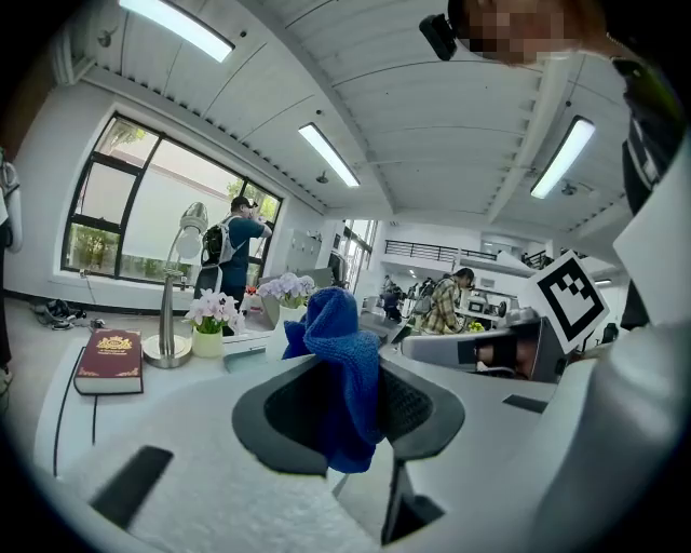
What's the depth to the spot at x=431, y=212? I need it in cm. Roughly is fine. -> 302
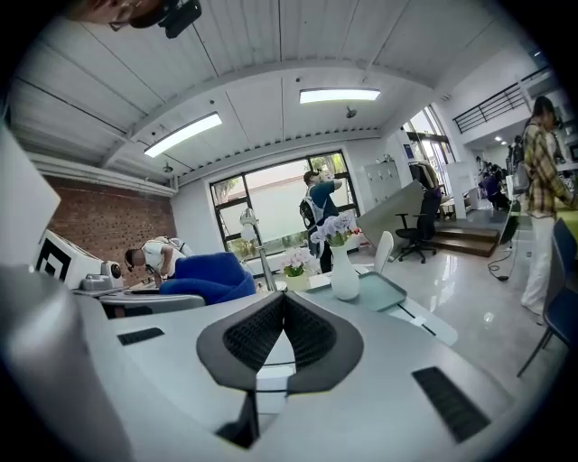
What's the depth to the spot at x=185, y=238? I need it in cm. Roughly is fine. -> 308
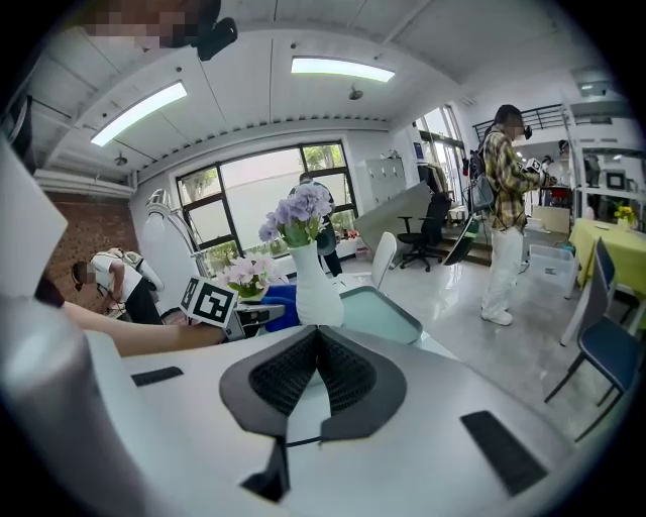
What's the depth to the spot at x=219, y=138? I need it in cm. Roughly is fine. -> 202
